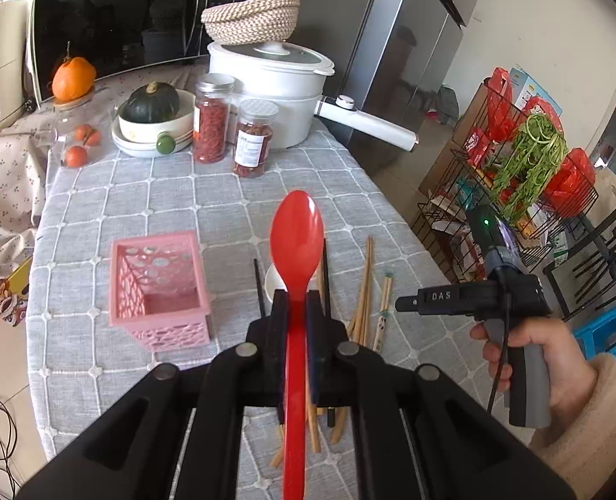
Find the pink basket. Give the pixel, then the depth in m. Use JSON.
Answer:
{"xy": [158, 301], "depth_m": 0.250}

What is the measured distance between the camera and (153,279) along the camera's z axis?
229mm

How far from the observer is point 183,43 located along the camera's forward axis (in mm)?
393

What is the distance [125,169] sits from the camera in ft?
1.129

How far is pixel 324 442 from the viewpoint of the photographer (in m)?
0.211

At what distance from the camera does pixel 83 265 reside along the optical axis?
0.782ft

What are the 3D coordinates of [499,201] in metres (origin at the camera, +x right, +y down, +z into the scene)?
(0.365, -0.084, 0.397)

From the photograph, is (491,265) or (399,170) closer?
(491,265)

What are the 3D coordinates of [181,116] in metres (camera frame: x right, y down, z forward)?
(-0.219, -0.231, 0.378)

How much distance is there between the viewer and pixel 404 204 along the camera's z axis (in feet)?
3.367

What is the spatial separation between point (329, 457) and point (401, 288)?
0.242m

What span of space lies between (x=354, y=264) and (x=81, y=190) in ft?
1.439

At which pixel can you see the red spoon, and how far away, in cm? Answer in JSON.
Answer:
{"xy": [297, 237], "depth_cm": 14.1}

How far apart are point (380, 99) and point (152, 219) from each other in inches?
24.13

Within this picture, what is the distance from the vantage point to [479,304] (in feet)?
0.585

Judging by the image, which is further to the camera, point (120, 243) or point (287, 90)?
point (287, 90)

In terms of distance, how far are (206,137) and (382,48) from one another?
16.63 inches

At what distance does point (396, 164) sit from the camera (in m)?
1.224

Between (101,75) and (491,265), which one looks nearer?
(491,265)
